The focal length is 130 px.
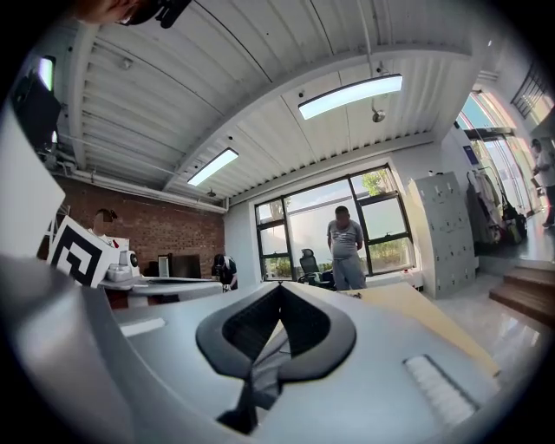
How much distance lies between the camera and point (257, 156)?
2.206 m

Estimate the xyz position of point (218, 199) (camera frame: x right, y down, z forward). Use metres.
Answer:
(-1.873, -0.627, 3.670)

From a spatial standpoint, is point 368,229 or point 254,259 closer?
point 368,229

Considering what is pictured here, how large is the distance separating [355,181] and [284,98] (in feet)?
7.019

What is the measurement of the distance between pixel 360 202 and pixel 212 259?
152.86 inches

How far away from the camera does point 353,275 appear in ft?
4.712

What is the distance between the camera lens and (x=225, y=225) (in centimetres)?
383.5

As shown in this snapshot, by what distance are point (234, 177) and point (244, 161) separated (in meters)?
0.592

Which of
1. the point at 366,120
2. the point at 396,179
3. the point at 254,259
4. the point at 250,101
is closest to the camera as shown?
the point at 250,101

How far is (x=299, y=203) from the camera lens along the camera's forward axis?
123.28 inches

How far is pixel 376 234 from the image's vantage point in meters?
2.208

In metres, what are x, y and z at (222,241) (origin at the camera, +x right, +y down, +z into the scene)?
(-1.774, 0.651, 3.701)

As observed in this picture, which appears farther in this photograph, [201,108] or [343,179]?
[343,179]

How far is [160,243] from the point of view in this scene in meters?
2.203

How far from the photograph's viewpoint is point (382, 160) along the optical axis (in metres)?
2.107

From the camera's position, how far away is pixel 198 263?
129.3cm

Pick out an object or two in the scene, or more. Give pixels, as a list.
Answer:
- grey fabric (264,364)

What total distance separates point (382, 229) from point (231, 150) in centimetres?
290.2
